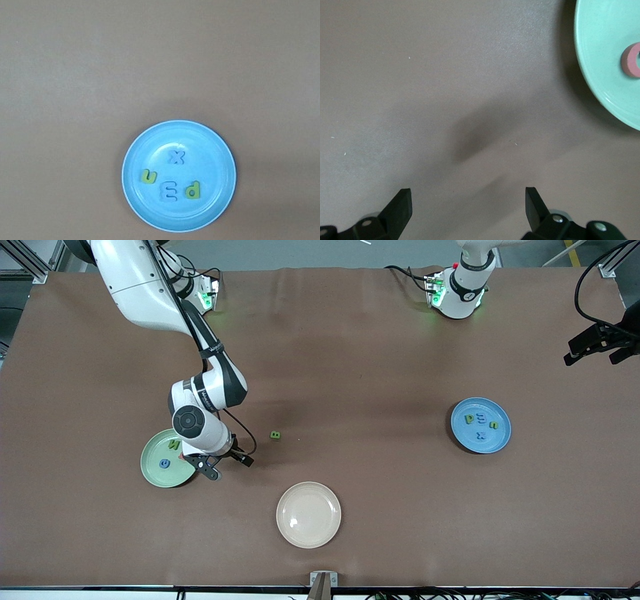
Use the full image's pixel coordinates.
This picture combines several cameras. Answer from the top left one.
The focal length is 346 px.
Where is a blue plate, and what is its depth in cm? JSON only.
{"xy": [212, 202], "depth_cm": 62.5}
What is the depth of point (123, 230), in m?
0.639
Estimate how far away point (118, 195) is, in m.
0.629
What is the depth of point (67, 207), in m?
0.631
